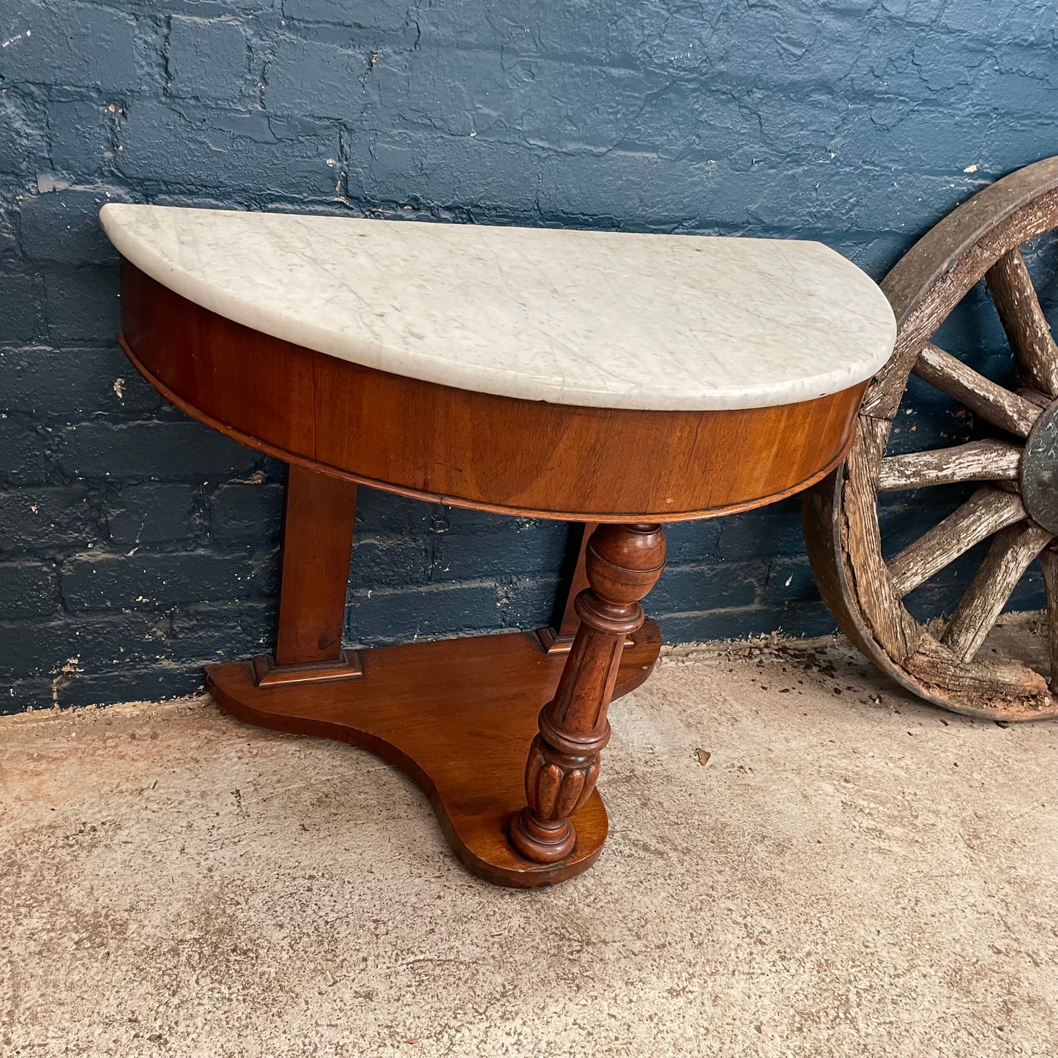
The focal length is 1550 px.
(1) Between the white marble table top located at <534, 304> and the wooden wheel spoke located at <951, 466>, which is nearer the lens?
Solution: The white marble table top
(2) What depth does the camera see the shaped wooden base platform located at <447, 732> at?
Solution: 7.0 ft
(3) What depth would a depth sensor at the camera report for the turned wooden column located at <586, 689>?
Solution: 5.9 ft
